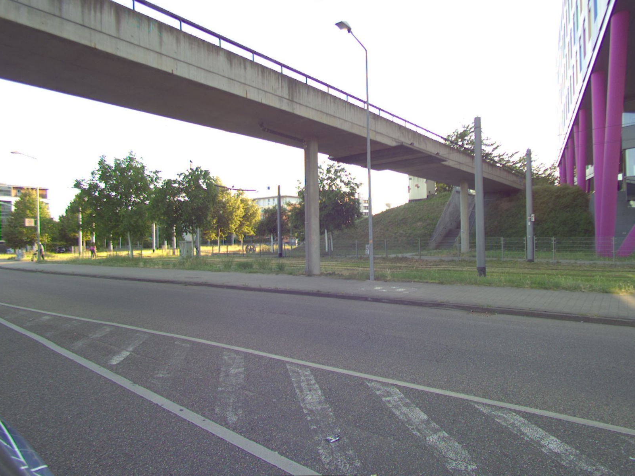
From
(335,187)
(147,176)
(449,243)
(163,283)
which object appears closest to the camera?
(163,283)

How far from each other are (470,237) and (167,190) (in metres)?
25.4

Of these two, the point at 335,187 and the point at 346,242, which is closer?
the point at 335,187

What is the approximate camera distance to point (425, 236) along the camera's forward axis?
38660 mm

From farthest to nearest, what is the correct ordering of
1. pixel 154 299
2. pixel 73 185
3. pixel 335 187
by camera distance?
pixel 335 187 → pixel 73 185 → pixel 154 299

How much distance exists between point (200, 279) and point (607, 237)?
23364mm

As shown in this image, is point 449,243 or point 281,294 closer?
point 281,294

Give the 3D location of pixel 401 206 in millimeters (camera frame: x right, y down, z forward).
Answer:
(9956, -3582, 46918)

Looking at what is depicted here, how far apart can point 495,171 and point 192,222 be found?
78.3 ft

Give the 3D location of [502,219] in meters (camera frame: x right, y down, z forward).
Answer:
(16.73, -1.58, 35.66)

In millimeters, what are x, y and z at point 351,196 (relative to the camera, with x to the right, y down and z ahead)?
(2985, -3451, 34164)

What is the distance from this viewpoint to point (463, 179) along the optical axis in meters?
30.6

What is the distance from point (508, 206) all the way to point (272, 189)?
22.0 m

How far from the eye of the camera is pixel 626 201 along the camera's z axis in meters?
31.1

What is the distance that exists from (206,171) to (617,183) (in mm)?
23524

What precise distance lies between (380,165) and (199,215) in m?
11.4

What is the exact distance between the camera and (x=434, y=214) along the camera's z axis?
41.7m

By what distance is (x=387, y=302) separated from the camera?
34.0 feet

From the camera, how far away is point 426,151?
21074mm

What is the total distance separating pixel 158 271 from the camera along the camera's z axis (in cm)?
2078

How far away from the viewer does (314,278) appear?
50.9 ft

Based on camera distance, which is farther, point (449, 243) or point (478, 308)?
point (449, 243)

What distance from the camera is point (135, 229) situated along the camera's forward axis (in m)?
27.4
